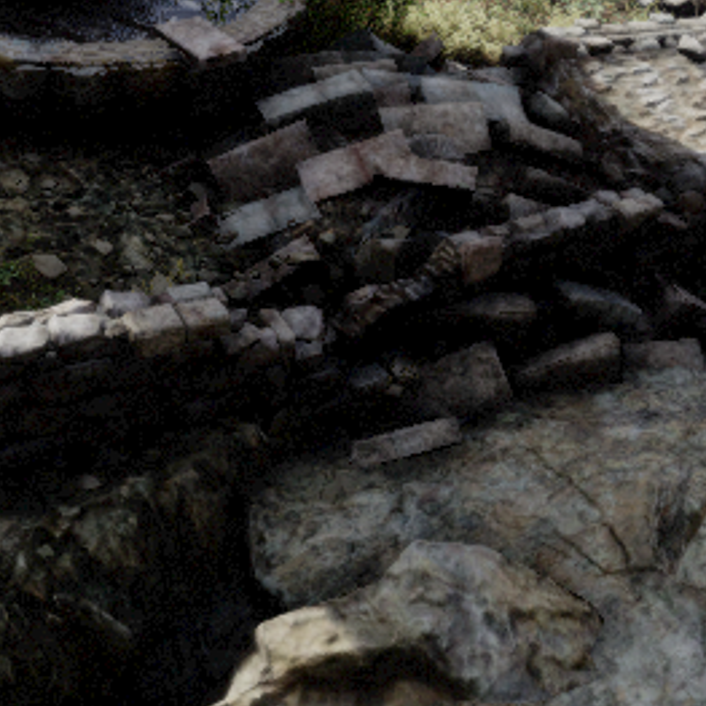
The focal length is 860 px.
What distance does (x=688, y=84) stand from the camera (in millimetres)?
7298

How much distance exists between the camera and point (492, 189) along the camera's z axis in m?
5.92

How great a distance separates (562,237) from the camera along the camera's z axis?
539cm

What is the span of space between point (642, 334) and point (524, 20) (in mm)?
4494

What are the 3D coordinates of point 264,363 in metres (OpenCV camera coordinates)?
(-0.40, 0.09, 4.31)

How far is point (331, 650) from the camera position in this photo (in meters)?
3.51

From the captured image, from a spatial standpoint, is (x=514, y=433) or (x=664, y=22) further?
(x=664, y=22)

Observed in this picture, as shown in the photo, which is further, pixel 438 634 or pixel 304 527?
pixel 304 527

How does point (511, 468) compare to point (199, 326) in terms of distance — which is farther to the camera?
point (511, 468)

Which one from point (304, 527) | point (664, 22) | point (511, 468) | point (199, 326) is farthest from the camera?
point (664, 22)

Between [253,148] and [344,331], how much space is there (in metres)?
1.61

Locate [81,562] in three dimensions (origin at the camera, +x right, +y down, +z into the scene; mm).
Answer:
(-1174, 945, 3848)

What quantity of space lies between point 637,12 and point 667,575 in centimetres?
758

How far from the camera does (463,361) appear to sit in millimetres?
5087

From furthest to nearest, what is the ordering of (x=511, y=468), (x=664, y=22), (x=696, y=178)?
(x=664, y=22) → (x=696, y=178) → (x=511, y=468)

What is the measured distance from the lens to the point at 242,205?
5.81m

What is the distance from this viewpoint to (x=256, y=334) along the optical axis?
4.21m

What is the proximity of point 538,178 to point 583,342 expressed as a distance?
116 cm

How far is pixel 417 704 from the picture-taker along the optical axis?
352 centimetres

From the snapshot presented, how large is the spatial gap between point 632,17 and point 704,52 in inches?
112

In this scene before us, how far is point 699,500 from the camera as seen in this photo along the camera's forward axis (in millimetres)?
4618

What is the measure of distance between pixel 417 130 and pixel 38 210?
2.38m

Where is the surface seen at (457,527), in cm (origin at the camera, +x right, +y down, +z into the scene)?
(55, 91, 434)
